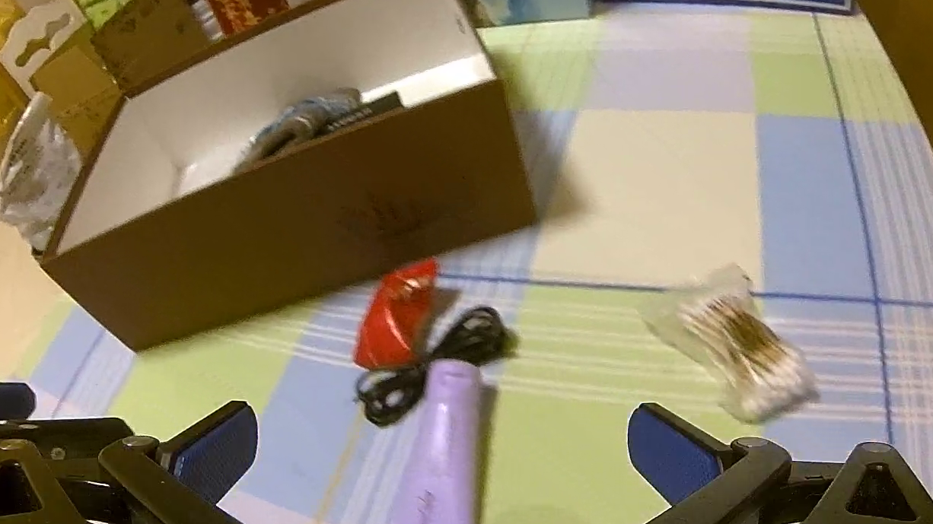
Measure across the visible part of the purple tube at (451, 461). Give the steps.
Real size ≈ 3.5 cm
Edge pixels: (409, 460), (477, 463)
Apparent size = sqrt((477 - 409)^2 + (463 - 460)^2) = 68 px
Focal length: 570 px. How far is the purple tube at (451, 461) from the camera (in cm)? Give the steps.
Distance = focal length * real size / apparent size = 570 * 3.5 / 68 = 29.3 cm
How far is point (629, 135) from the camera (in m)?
0.410
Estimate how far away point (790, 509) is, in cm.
7.5
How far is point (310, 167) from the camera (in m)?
0.316
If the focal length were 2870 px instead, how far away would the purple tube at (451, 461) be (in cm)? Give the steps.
Distance = focal length * real size / apparent size = 2870 * 3.5 / 68 = 147.7 cm
